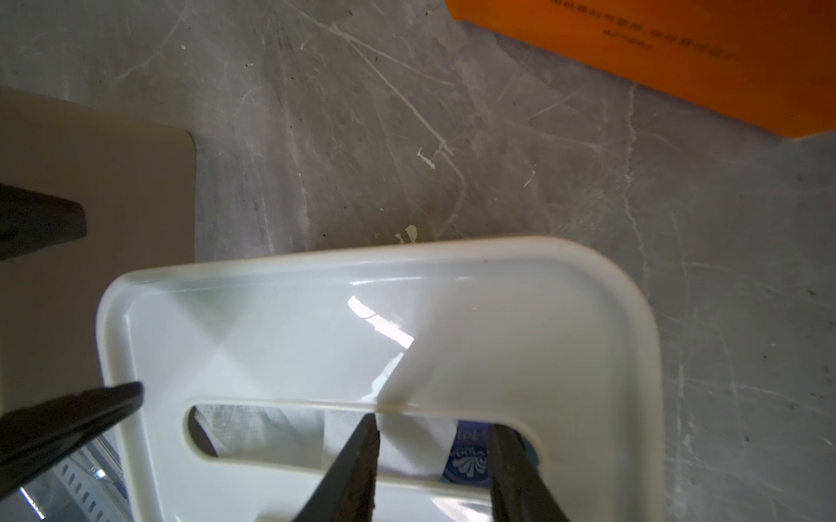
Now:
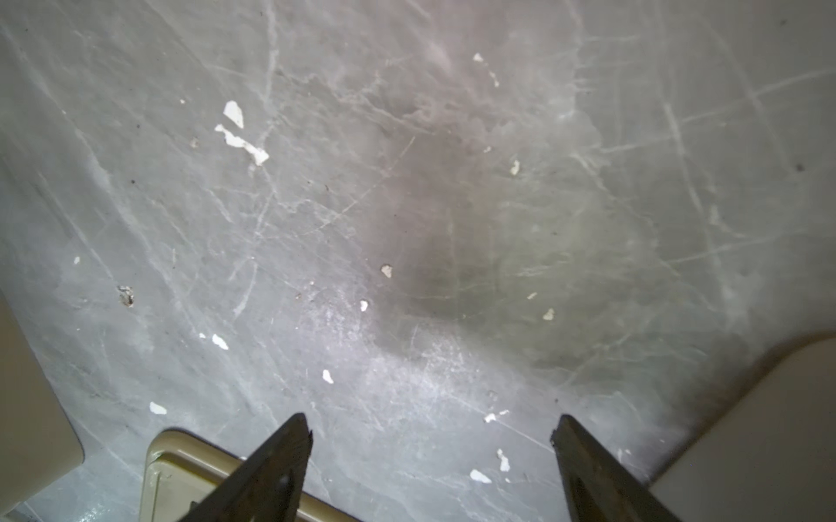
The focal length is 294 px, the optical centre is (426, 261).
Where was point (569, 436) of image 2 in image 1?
on the gripper
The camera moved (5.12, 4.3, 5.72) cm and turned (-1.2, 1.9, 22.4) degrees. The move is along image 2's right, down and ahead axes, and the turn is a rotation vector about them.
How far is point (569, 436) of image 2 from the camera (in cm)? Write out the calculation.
In image 1: it moves with the camera, so can't triangulate
Depth ≈ 8.6 cm
